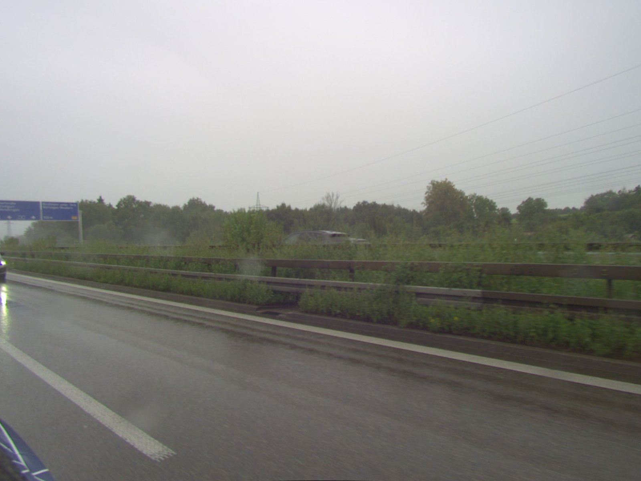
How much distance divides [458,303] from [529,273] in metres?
1.12

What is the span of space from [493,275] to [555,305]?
1.08 m

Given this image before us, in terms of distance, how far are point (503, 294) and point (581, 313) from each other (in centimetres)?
102

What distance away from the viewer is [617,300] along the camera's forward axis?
16.4ft

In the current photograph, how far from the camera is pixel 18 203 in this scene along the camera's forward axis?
254 ft

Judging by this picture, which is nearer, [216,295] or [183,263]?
[216,295]

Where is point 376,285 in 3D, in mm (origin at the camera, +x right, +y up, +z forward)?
(1051, -813, 7447)

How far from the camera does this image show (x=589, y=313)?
5.15 meters

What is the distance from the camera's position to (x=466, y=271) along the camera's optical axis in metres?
6.39

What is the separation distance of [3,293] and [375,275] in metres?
12.6

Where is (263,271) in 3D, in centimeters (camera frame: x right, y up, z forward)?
(-143, -76, 1005)

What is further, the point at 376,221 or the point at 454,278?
the point at 376,221

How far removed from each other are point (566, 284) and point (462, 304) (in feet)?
5.46

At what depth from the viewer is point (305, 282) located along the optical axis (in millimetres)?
8623

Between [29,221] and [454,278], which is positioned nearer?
[454,278]

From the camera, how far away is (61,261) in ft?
66.8

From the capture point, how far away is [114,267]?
15728mm

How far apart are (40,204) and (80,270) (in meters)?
77.9

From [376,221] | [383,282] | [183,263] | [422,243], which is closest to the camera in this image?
[383,282]

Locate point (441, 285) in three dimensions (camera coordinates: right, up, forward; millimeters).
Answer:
(2101, -756, 6900)

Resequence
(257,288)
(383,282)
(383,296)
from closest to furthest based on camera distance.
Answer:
(383,296) < (383,282) < (257,288)

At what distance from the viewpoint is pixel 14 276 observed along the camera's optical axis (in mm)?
21391

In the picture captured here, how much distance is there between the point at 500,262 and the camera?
6483 mm
